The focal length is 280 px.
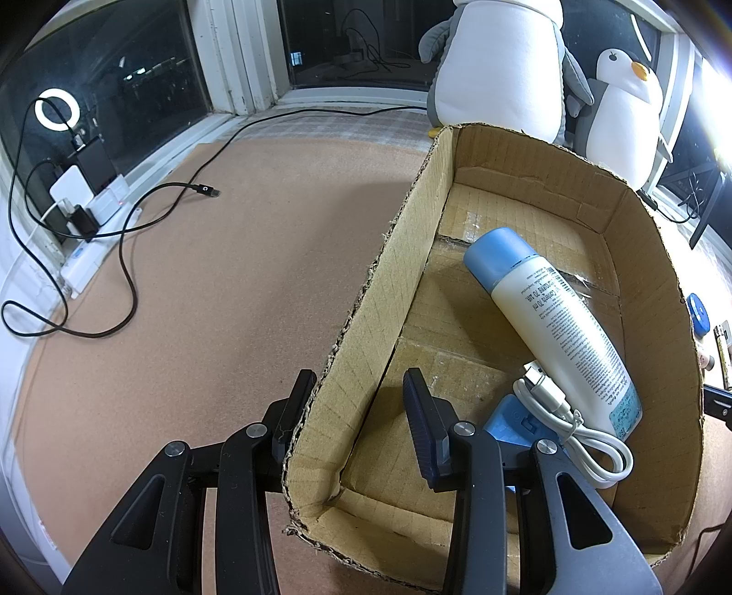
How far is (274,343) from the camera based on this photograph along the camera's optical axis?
153 mm

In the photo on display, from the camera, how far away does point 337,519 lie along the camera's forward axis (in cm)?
8.0

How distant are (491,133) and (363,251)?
144 millimetres

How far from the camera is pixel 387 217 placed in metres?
0.205

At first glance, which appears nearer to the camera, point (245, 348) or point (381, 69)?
point (245, 348)

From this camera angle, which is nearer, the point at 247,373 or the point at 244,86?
the point at 247,373

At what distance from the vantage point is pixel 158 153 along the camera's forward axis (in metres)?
0.308

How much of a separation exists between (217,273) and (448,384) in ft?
0.556

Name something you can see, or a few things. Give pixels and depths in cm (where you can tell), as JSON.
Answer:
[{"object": "black cable", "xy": [133, 220]}, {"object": "tan felt mat", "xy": [220, 284], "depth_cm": 18.0}, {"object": "white power strip", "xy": [87, 256]}, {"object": "ring light", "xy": [57, 110]}]

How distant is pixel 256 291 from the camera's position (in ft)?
0.571

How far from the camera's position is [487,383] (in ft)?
0.414

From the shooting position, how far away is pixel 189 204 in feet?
0.806

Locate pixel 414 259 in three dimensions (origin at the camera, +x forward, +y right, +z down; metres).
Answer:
(0.142, 0.027, -0.023)

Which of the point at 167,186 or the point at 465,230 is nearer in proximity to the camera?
the point at 465,230

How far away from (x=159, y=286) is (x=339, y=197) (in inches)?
6.58

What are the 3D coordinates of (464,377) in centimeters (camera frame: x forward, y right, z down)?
(12.9, 5.1, 3.6)

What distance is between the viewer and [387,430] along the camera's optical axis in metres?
0.118

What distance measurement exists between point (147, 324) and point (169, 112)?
39.3cm
